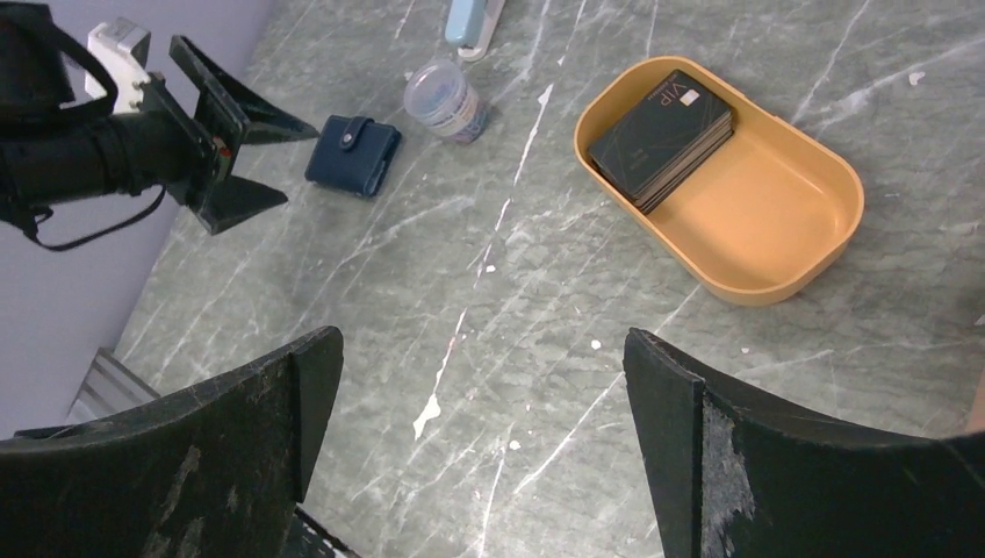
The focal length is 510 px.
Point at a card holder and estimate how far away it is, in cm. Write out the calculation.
Position in the image: (353, 154)
Edges: (338, 188), (369, 117)
Apparent size = √((369 - 338)² + (188 - 117)²) = 77 px
True size ≈ 8.1 cm
Distance = focal length × true size / apparent size = 510 × 8.1 / 77 = 53.6 cm
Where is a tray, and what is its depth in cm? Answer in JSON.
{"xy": [757, 220], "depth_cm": 33.3}
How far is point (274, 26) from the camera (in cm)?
71.2
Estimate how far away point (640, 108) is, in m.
0.363
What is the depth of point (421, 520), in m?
0.388
